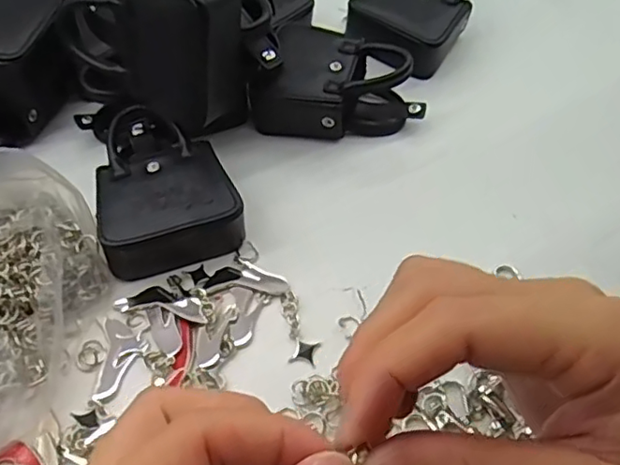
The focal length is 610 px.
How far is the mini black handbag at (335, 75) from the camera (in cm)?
40.0
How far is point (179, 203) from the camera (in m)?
0.335
